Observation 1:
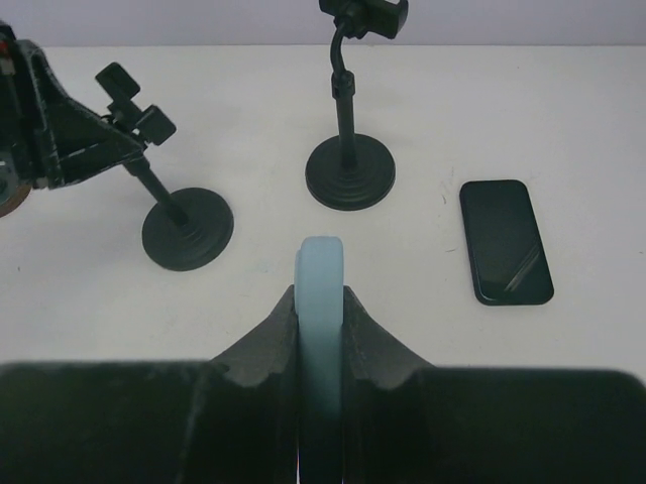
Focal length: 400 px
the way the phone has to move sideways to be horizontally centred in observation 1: left.
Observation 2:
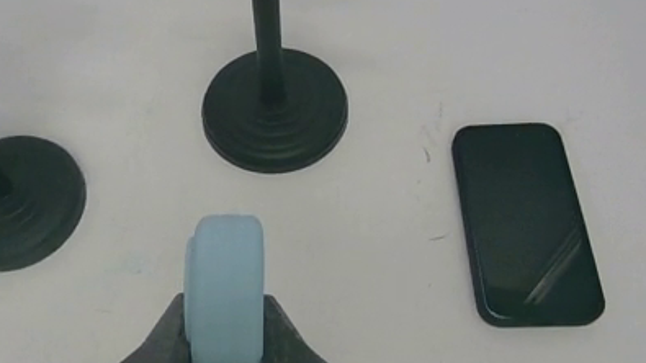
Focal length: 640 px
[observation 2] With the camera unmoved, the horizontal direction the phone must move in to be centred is left.
